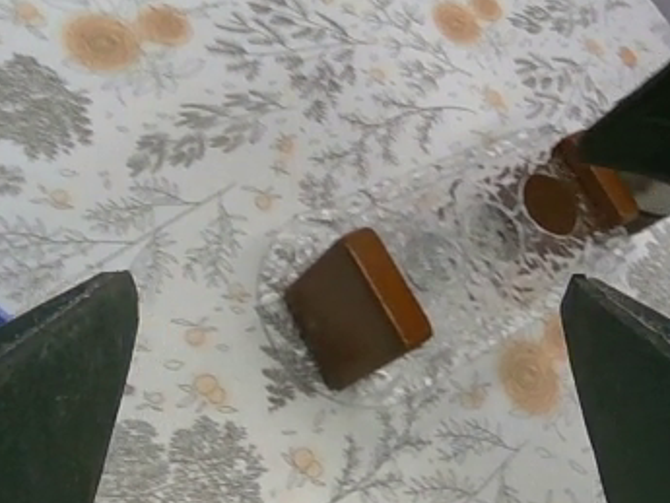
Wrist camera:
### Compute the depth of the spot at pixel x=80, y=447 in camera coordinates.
~12.3 cm

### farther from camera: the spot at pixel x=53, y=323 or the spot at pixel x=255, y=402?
The spot at pixel x=255, y=402

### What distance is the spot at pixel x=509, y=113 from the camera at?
~54.1 cm

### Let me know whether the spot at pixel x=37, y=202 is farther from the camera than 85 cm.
No

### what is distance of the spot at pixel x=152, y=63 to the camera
~43.3 cm

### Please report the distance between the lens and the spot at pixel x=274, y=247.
~41.9 cm

